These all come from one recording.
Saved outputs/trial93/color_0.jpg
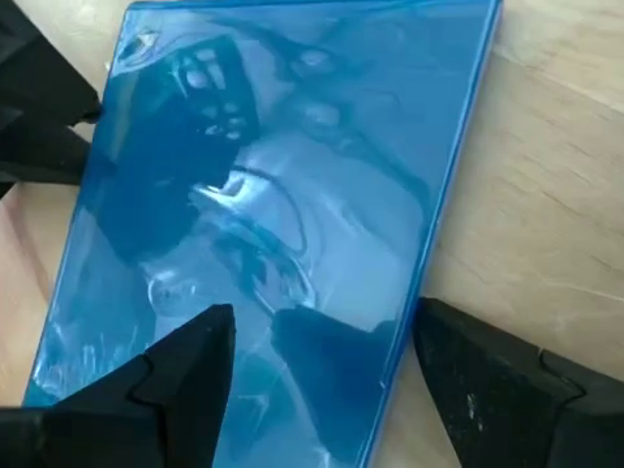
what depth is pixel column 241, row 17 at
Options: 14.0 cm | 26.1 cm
14.0 cm
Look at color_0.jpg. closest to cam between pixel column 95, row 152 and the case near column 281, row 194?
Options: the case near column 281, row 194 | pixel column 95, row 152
the case near column 281, row 194
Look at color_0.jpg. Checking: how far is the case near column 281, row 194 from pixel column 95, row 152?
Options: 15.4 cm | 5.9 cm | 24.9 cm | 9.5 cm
9.5 cm
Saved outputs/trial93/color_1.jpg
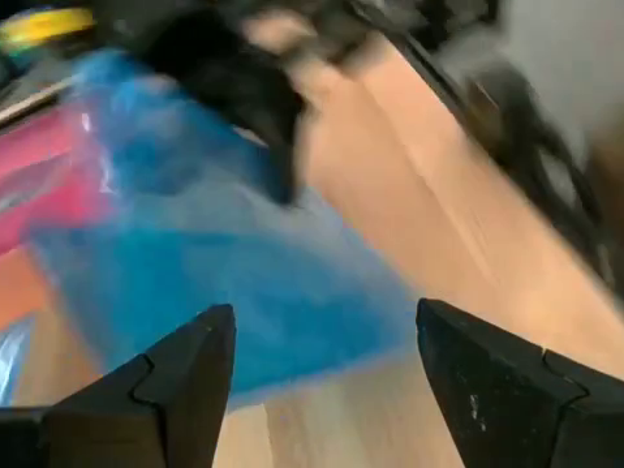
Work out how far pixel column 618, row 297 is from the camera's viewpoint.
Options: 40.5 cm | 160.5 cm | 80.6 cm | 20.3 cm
20.3 cm
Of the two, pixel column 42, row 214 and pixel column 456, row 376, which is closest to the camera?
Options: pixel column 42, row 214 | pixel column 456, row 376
pixel column 456, row 376
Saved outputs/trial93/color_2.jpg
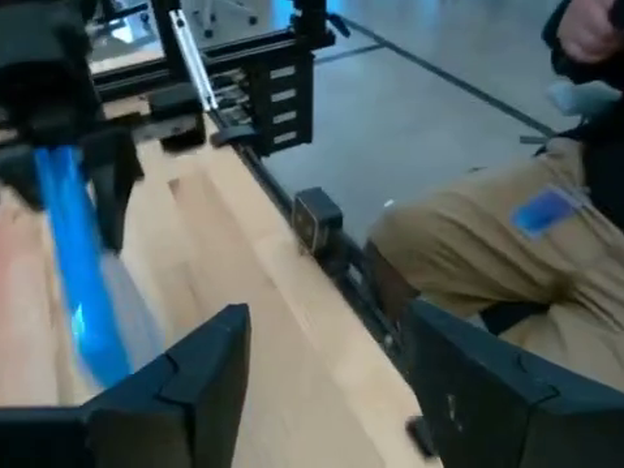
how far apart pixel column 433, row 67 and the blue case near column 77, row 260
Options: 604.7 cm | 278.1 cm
278.1 cm
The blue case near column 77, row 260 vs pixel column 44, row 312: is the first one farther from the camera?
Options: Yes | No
No
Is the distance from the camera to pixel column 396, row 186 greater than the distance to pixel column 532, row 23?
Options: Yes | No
No
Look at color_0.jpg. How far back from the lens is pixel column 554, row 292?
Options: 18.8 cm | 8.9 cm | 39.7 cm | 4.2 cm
8.9 cm
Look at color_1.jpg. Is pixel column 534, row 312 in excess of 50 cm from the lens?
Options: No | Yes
No
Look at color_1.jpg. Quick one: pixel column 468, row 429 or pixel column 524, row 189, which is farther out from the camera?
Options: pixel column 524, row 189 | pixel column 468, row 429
pixel column 524, row 189
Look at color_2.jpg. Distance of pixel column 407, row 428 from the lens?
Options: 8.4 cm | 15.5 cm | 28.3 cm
28.3 cm
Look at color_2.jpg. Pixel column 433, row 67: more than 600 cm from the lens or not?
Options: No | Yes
No
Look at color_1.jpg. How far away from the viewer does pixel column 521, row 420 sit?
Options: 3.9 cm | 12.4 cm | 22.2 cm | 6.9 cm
6.9 cm
